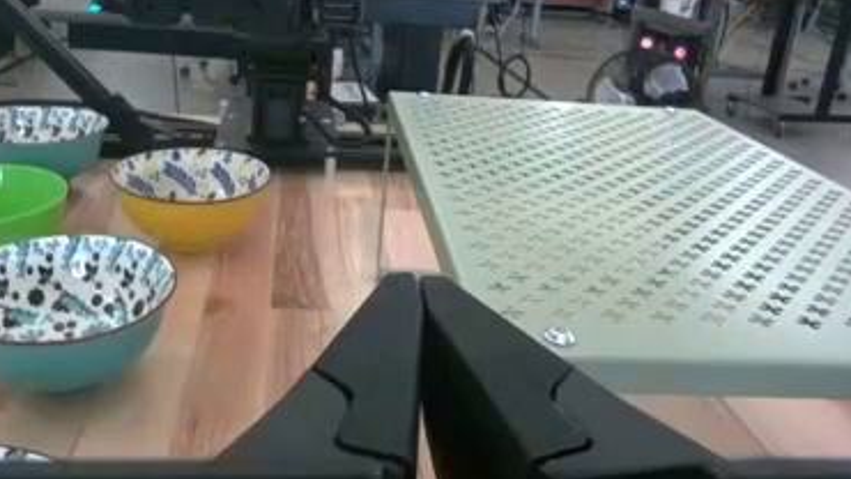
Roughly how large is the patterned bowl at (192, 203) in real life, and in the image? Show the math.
Actual size ≈ 10.1 cm
Edges: (122, 204), (257, 195)
Size in pixels = √((257 - 122)² + (204 - 195)²) = 135 px
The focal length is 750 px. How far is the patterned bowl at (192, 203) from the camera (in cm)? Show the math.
Depth = focal length × actual size / size in pixels = 750 × 10.1 / 135 = 56.1 cm
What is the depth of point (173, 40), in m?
1.22
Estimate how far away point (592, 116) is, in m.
0.47
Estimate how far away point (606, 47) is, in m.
4.13
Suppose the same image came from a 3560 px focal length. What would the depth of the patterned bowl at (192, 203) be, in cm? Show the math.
Depth = focal length × actual size / size in pixels = 3560 × 10.1 / 135 = 266.3 cm
